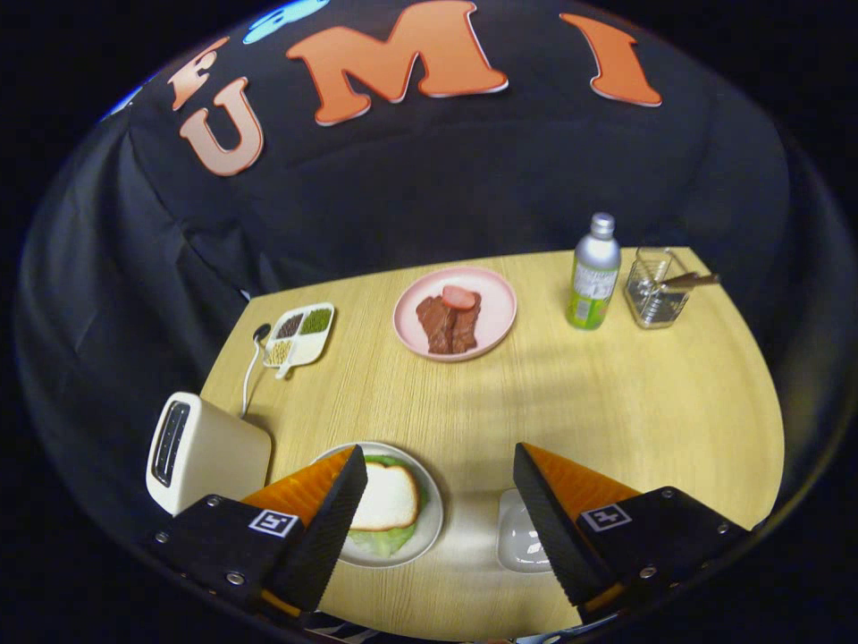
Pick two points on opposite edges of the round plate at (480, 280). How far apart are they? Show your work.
Physical size ~ 21.4 cm
Edges: (393, 314), (516, 314)
Size in the image = 516 - 393 = 123 px
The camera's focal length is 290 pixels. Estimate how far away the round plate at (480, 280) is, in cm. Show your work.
Distance = focal length * physical size / size in the image = 290 * 21.4 / 123 = 50.5 cm
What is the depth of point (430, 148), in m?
0.461
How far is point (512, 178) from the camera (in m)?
0.492
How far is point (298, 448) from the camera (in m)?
0.391
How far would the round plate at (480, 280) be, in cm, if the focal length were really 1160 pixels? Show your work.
Distance = focal length * physical size / size in the image = 1160 * 21.4 / 123 = 201.8 cm
